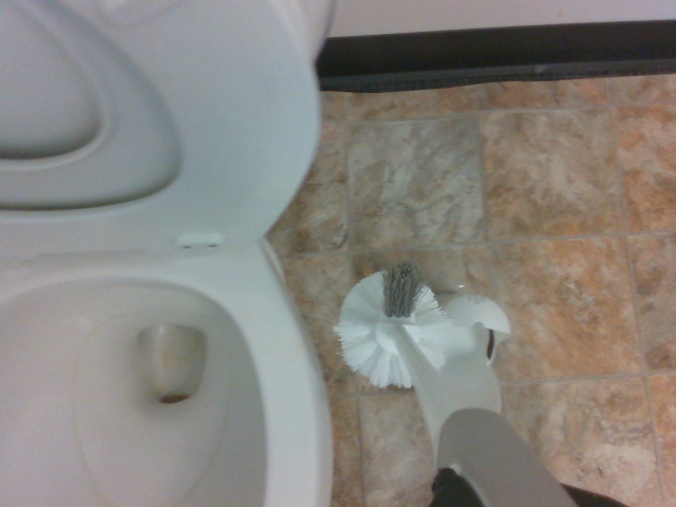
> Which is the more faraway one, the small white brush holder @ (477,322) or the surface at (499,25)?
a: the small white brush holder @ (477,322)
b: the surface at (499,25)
b
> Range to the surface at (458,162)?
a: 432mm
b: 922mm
b
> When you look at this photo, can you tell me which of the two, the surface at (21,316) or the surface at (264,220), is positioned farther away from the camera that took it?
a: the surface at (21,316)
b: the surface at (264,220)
a
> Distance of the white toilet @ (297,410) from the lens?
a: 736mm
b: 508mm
b
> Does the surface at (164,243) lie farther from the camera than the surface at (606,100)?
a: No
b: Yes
a
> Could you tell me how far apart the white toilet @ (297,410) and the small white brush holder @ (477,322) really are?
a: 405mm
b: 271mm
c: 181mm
b
